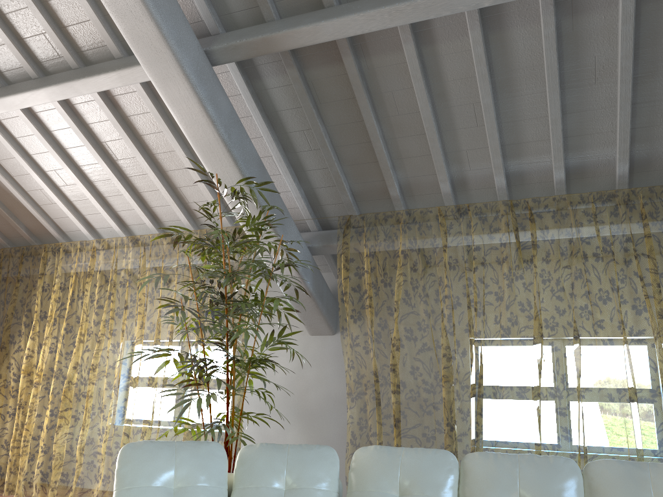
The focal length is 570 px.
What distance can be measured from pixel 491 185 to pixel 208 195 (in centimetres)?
250

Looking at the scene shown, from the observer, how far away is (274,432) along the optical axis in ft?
18.5

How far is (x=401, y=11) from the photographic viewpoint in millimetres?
3390

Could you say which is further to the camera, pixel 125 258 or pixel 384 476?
pixel 125 258

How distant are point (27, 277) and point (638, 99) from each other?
51.5 feet

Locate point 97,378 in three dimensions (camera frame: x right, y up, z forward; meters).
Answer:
(-5.73, -3.18, 14.06)

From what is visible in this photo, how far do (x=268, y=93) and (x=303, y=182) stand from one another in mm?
903

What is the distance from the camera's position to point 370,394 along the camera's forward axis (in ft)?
35.3

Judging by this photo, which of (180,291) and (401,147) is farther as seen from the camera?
(180,291)

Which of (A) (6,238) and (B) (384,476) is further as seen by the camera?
(A) (6,238)

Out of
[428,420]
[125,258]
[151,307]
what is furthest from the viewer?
[151,307]

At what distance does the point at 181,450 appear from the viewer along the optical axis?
101 inches

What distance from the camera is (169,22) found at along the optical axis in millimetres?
3510

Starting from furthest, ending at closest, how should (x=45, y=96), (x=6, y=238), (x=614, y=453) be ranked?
(x=614, y=453) → (x=6, y=238) → (x=45, y=96)

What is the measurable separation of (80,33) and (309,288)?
273cm

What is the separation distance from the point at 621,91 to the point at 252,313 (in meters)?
2.80

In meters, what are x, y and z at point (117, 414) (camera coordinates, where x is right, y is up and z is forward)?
(-5.05, -3.92, 13.55)

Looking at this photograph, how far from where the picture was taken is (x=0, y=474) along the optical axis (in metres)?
14.3

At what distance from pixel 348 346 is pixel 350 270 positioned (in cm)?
243

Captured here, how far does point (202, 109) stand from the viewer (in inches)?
152

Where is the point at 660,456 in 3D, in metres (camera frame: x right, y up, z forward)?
(4.83, -3.06, 8.44)

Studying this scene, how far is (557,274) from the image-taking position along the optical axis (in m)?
9.97

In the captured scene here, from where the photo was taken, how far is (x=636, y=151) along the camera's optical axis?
4080mm
